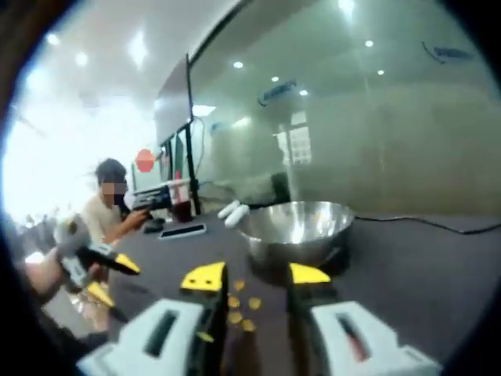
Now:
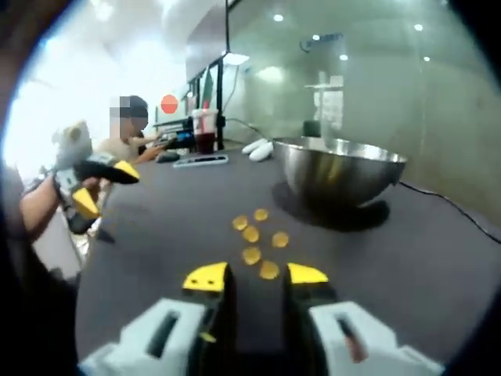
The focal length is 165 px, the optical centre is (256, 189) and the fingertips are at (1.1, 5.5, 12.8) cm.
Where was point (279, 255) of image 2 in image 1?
[255, 316]
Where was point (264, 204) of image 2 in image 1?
[241, 274]
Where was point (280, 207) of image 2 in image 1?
[256, 274]
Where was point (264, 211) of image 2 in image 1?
[241, 281]
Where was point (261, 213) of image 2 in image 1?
[240, 282]
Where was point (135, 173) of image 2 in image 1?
[136, 267]
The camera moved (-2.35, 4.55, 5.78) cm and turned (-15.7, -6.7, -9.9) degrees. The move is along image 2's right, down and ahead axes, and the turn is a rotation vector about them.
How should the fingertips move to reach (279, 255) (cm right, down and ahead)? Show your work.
In image 1: (255, 316)
Lens distortion: too large to triangulate
Depth by eye ~ 14.3 cm
Right of the camera ~ 2.1 cm
Down from the camera ~ 6.0 cm
Offset = (right, down, depth) - fingertips = (2.1, 6.0, 14.3) - (1.1, 5.5, 12.8) = (1.0, 0.5, 1.5) cm
Between the fingers? no
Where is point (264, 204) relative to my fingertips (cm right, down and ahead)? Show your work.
In image 1: (241, 274)
Lens distortion: too large to triangulate
Depth by eye ~ 23.7 cm
Right of the camera = (x - centre x) * depth / focal length = (264 - 256) * 23.7 / 165 = 1.1 cm
Down from the camera = (y - centre y) * depth / focal length = (204 - 189) * 23.7 / 165 = 2.2 cm
Offset = (right, down, depth) - fingertips = (1.1, 2.2, 23.7) - (1.1, 5.5, 12.8) = (0.0, -3.3, 10.9) cm
Between the fingers? no
